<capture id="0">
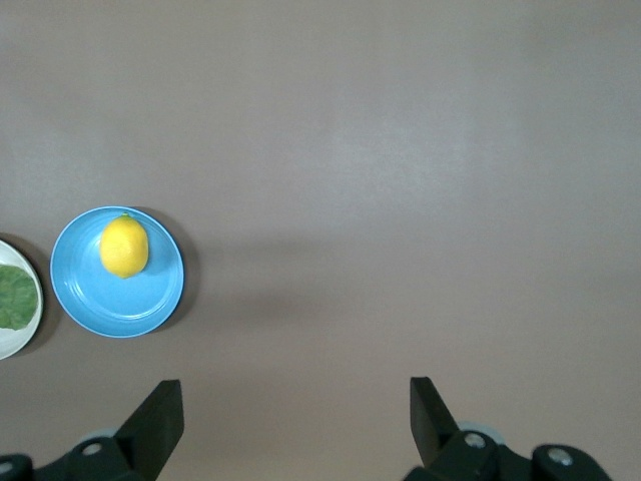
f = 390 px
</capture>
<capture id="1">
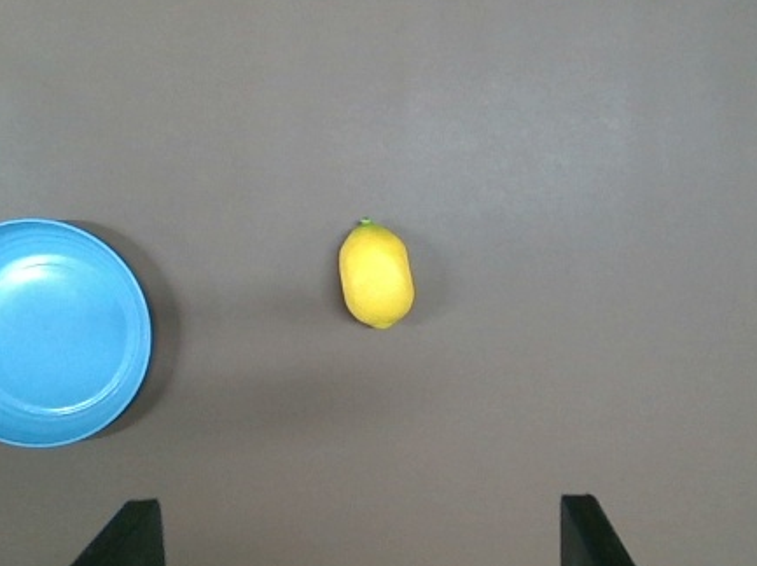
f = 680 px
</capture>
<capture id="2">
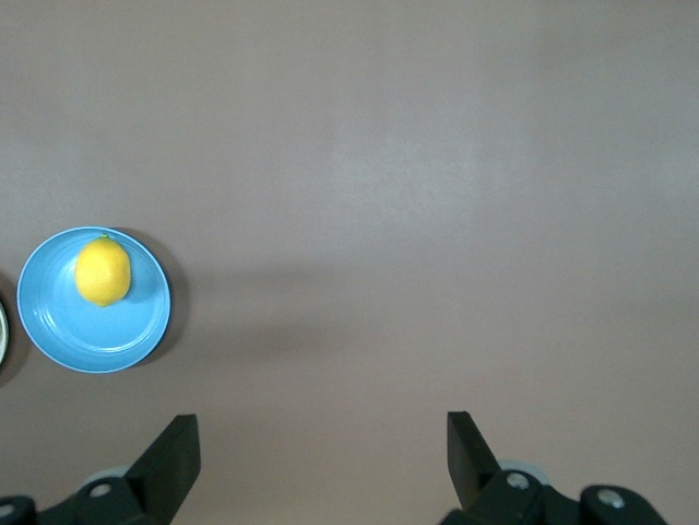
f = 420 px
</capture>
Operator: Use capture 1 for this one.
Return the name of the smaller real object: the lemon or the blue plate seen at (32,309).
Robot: the lemon
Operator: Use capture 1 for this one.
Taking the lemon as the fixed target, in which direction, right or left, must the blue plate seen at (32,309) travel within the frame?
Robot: right
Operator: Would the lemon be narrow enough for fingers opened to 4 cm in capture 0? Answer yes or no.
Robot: no
